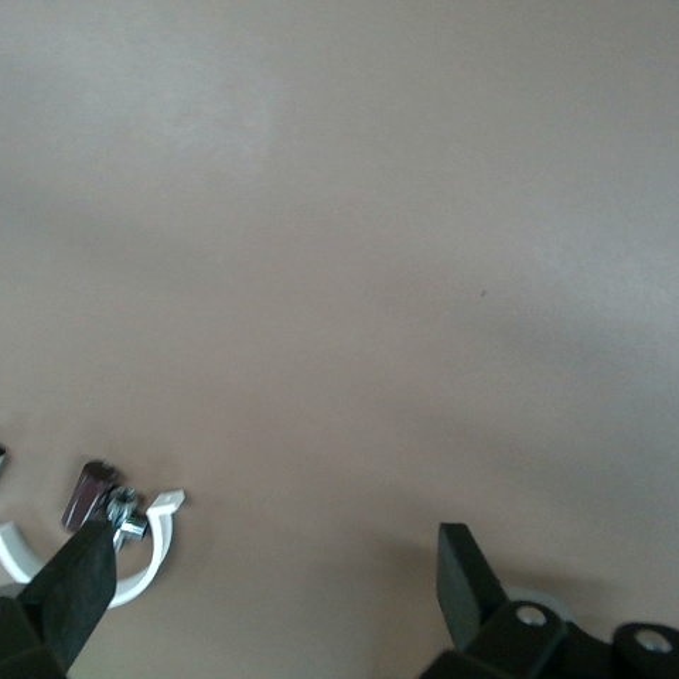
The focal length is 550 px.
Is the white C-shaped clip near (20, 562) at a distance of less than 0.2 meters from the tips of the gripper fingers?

no

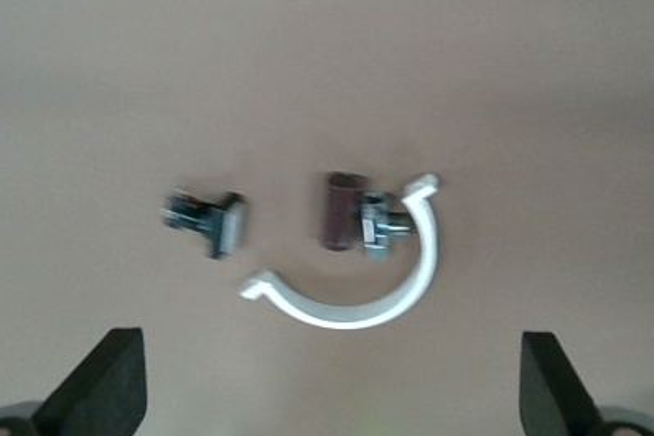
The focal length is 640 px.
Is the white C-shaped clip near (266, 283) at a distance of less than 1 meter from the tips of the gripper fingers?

yes

